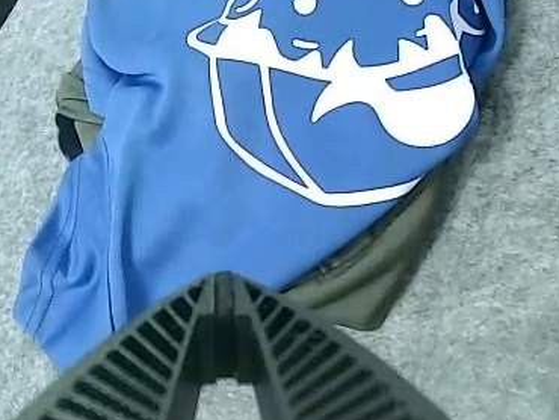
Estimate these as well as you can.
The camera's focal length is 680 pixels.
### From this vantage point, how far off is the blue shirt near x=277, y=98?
approximately 10.3 in

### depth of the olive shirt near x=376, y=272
approximately 10.2 in

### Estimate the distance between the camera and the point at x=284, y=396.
approximately 3.8 in

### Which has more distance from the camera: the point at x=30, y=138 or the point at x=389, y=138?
the point at x=30, y=138

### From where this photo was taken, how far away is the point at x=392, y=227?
approximately 10.2 in

